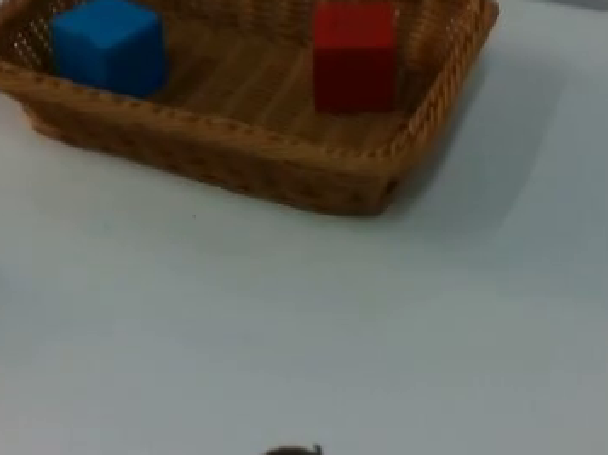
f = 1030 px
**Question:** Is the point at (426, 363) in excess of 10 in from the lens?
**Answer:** yes

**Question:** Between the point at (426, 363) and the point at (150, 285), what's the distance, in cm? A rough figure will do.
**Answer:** Somewhere around 15 cm.

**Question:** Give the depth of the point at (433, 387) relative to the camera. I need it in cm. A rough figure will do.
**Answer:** I'd say 51 cm.

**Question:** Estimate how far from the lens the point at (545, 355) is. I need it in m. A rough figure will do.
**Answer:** It's roughly 0.52 m from the lens.

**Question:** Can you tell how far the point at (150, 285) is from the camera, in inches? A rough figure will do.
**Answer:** Maybe 22 in.

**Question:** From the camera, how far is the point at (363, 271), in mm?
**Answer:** The camera is 564 mm from the point at (363, 271).

